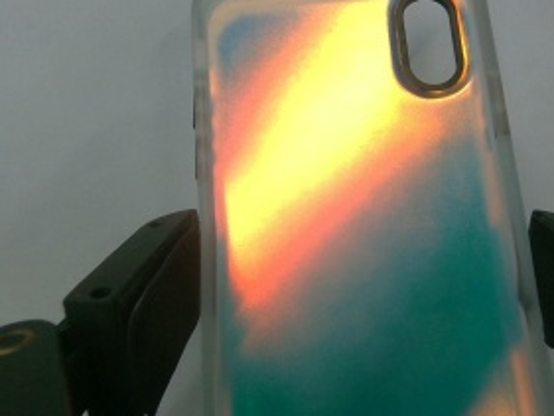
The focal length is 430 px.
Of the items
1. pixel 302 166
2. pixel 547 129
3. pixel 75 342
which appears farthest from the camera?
pixel 547 129

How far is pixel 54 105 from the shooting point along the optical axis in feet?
0.461

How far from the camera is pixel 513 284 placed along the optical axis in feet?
0.260

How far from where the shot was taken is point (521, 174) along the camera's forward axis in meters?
0.119

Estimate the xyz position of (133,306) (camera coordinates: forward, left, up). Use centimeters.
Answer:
(6.8, 2.2, -1.5)

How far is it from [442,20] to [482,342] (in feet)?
0.319

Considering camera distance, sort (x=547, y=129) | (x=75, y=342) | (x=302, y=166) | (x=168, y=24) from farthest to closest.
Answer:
(x=168, y=24) > (x=547, y=129) > (x=302, y=166) > (x=75, y=342)

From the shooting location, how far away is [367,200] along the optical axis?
0.086 meters

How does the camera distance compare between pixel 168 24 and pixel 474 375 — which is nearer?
pixel 474 375

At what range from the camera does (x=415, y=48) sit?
12.4 cm

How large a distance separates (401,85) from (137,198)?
0.082 meters

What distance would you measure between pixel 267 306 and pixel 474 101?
2.38 inches

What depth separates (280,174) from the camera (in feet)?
0.292

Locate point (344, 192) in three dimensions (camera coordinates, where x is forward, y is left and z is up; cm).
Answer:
(8.7, -1.4, 0.3)

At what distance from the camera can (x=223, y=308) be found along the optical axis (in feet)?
0.274

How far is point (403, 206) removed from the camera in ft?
0.277

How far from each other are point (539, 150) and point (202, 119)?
0.321 ft

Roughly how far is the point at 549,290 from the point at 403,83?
5.1cm

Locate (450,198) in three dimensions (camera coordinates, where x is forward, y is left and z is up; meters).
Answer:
(0.083, -0.035, 0.002)

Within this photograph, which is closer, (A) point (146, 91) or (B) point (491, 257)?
(B) point (491, 257)

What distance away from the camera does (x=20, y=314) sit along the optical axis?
12.5 cm

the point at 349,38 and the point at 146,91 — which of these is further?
the point at 146,91

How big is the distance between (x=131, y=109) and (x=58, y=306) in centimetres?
6.1
